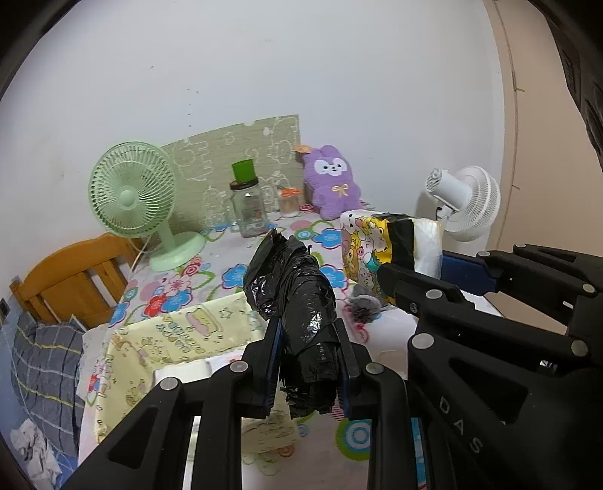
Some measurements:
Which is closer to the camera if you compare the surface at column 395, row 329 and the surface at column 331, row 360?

surface at column 331, row 360

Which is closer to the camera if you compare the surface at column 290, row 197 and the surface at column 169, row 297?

surface at column 169, row 297

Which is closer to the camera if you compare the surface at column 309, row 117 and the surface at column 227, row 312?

surface at column 227, row 312

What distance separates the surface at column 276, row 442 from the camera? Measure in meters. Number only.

0.163

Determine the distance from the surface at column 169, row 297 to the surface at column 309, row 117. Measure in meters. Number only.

0.591

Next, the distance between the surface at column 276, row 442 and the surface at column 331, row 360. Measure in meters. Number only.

0.151

